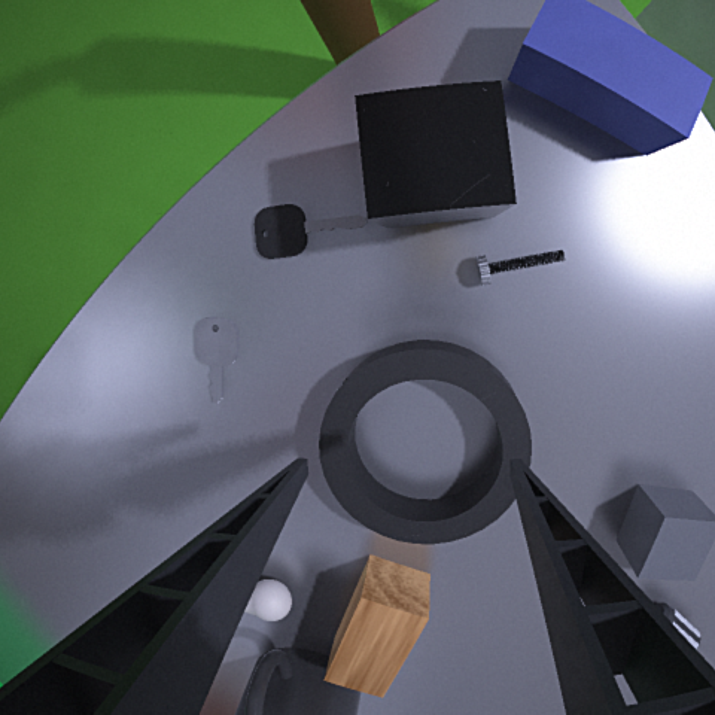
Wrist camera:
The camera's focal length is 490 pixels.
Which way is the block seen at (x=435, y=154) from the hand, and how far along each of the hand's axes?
Right by 0.8 centimeters, then up by 9.8 centimeters, then forward by 4.1 centimeters
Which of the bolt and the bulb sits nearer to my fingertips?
The bolt
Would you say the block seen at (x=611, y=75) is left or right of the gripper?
Right
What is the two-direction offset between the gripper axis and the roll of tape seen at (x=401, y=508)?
Left by 1.0 centimeters, then down by 6.9 centimeters
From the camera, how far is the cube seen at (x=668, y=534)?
22.5 centimeters
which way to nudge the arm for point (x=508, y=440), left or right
Right
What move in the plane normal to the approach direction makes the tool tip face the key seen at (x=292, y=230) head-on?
Left by 6.4 centimeters, then up by 7.5 centimeters
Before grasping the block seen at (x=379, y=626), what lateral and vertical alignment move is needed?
Left by 2.2 centimeters, then down by 13.1 centimeters
